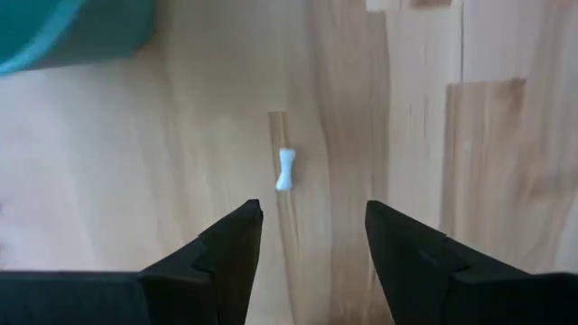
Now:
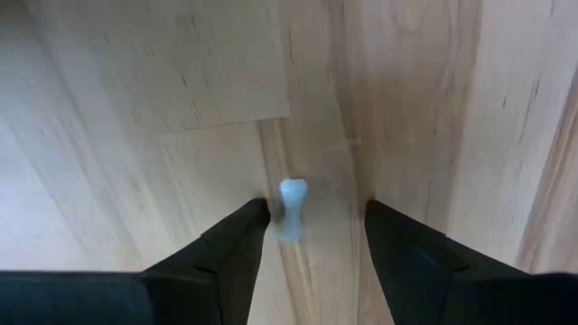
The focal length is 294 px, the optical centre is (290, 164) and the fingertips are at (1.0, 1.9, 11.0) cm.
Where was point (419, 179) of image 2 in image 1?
[366, 154]
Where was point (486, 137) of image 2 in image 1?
[403, 130]
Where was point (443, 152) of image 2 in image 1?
[379, 137]
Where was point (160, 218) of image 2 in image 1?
[206, 177]
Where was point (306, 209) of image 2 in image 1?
[294, 169]
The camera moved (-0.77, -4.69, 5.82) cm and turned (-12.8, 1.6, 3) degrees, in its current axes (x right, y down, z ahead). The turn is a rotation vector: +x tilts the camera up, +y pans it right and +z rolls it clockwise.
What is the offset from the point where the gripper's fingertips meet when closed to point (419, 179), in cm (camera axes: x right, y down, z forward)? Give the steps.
Match in image 1: (366, 154)
Lens distortion: small
Corrected for the turn = (366, 154) rotated by (12.8, -1.6, -3) degrees = (357, 83)
Disparity in y = 83 - 179 = -96 px
Pixels from centre = 83 - 164 = -81 px
Depth = (focal length · move down - pixels from centre · move ahead) / disparity = (294 · (-4.69) - (-81) · 5.82) / (-96) = (-1378.86 - (-471.42)) / (-96) = -907.44 / (-96) = 9.5 cm
Right of the camera = (x - centre x) · depth / focal length = (419 - 290) · 9.5 / 294 = 4.2 cm
Down from the camera = (y - centre y) · depth / focal length = (179 - 164) · 9.5 / 294 = 0.5 cm
Offset = (right, down, depth) - fingertips = (4.2, 0.5, 9.5) - (1.0, 1.9, 11.0) = (3.2, -1.4, -1.5) cm
Between the fingers? no
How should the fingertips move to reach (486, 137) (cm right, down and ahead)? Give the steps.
Match in image 1: (403, 130)
Lens distortion: small
Corrected for the turn = (403, 130) rotated by (12.8, -1.6, -3) degrees = (396, 55)
Disparity in x = 396 - 486 = -90 px
Pixels from centre = 396 - 290 = 106 px
Depth = (focal length · move right - pixels from centre · move ahead) / disparity = (294 · (-0.77) - 106 · 5.82) / (-90) = (-226.38 - 616.92) / (-90) = -843.3 / (-90) = 9.4 cm
Right of the camera = (x - centre x) · depth / focal length = (486 - 290) · 9.4 / 294 = 6.3 cm
Down from the camera = (y - centre y) · depth / focal length = (137 - 164) · 9.4 / 294 = -0.9 cm
Offset = (right, down, depth) - fingertips = (6.3, -0.9, 9.4) - (1.0, 1.9, 11.0) = (5.3, -2.8, -1.6) cm
Between the fingers? no
